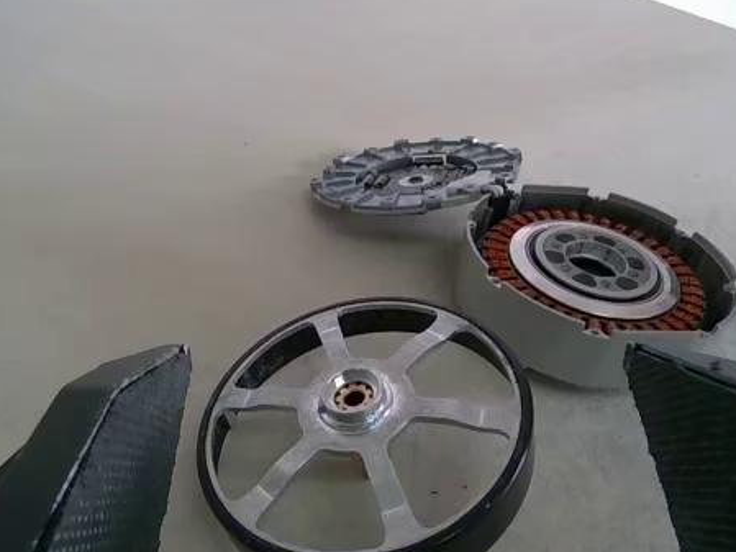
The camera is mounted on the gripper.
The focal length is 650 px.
Query: Please tell me the depth of the spoked rotor at pixel (368, 443) as seen from the camera. Use millimetres. Reply in plain English.
Result: Relative to the camera, the spoked rotor at pixel (368, 443) sits at a depth of 141 millimeters.
Query: Check which of point (500, 344) and point (135, 477) is farther from the camera. Reply in plain English.
Result: Seen from the camera, of point (500, 344) and point (135, 477) the further one is point (500, 344).
Query: Point (577, 510) and point (553, 343): which of them is farther from the lens? Reply in plain English.
Result: For point (577, 510) versus point (553, 343), the deeper object is point (553, 343).
Query: So how far away from us is point (299, 159) in this picture in millimetres? Reply in plain English.
Result: Relative to the camera, point (299, 159) sits at a depth of 316 millimeters.
Query: Guess how far point (528, 303) is from the lens. Use millimetres. Reply in plain English.
Result: Seen from the camera, point (528, 303) lies at a depth of 198 millimeters.
Query: From the spoked rotor at pixel (368, 443), how far is point (353, 143) in millimetres? Reply in plain English.
Result: Between the spoked rotor at pixel (368, 443) and point (353, 143), the distance is 226 millimeters.
